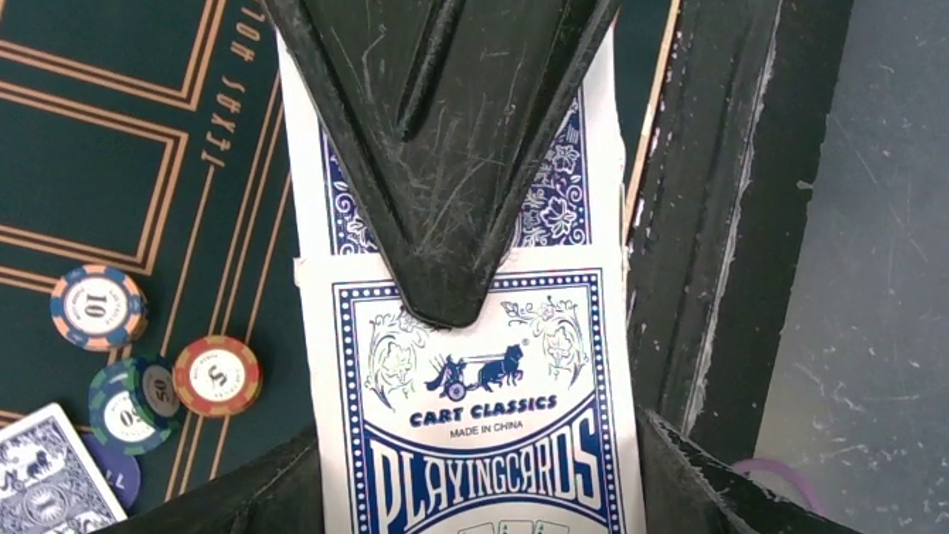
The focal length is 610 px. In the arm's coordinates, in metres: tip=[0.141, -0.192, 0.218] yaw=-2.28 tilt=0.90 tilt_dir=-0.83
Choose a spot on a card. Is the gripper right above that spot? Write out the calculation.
Card: at (27, 479)
Spot straight below the gripper: (498, 418)
Gap right in the picture ≈ -0.219 m
Gap up in the picture ≈ -0.050 m
Picture right, in the arm's axes = (cos(yaw), sin(yaw)) = (cos(-2.28), sin(-2.28)) = (-0.651, -0.759)
Picture up, in the arm's axes = (-sin(yaw), cos(yaw)) = (0.759, -0.651)
Move = gap right * picture right + gap up * picture up = -0.219 * (-0.651, -0.759) + (-0.050) * (0.759, -0.651) = (0.105, 0.199) m
Target = tip + move = (0.141, -0.192) + (0.105, 0.199) = (0.246, 0.007) m
Length of the move = sqrt(0.105^2 + 0.199^2) = 0.225 m
Lined up (within 0.02 m)? 0.225 >= 0.02, so no
